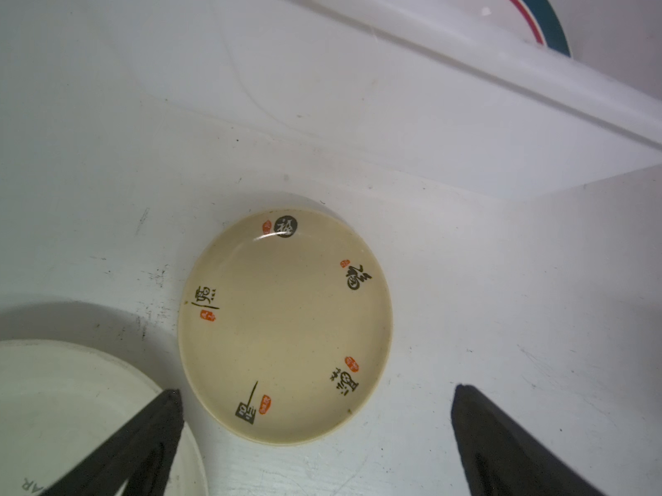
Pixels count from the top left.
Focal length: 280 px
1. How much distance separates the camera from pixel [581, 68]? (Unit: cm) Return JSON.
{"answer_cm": 12.5}
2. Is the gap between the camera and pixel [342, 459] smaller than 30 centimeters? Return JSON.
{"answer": true}
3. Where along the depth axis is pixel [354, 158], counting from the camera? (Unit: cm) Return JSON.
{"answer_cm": 25.2}
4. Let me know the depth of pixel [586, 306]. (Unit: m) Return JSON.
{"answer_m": 0.309}
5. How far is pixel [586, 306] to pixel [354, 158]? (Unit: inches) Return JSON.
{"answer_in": 11.5}
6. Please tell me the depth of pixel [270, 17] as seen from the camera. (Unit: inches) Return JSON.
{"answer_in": 4.4}
